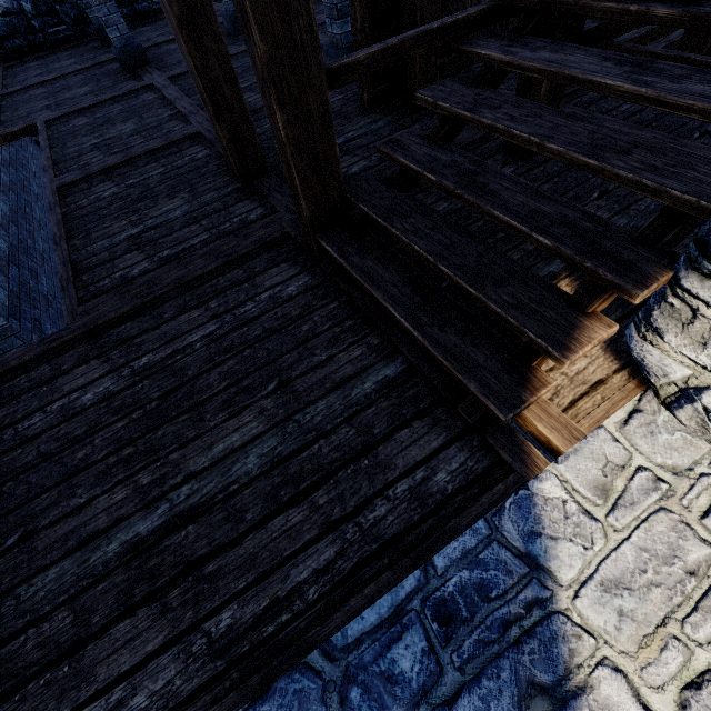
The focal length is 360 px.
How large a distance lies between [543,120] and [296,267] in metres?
1.94

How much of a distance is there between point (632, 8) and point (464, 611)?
3004mm

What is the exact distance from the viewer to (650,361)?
1.76m

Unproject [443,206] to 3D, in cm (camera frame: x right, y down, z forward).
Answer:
(80, -135, 321)

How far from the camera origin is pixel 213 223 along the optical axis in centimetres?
357

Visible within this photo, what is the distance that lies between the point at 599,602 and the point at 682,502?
0.62 metres

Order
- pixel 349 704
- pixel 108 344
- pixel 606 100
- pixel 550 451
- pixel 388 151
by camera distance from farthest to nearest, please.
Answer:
pixel 606 100 → pixel 108 344 → pixel 388 151 → pixel 550 451 → pixel 349 704

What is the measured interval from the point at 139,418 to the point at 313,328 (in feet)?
4.25

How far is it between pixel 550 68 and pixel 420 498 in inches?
95.7

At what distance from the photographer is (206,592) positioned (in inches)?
66.9

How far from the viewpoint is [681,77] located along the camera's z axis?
1.68 m

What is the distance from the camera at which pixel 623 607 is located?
1430mm

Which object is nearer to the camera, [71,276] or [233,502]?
[233,502]

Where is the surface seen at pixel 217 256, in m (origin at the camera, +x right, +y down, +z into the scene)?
(-1.24, -0.89, 3.20)

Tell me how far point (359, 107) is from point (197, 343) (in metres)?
4.02

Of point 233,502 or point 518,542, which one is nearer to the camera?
point 518,542

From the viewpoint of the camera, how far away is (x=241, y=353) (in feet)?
8.31

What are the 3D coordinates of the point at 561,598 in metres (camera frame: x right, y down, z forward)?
(0.85, 1.01, 1.47)

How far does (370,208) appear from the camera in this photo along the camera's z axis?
96.7 inches

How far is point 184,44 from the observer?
2941mm

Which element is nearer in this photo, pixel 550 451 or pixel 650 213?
pixel 550 451

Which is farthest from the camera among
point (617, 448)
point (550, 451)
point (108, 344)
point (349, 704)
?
point (108, 344)

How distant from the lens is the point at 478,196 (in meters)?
2.04
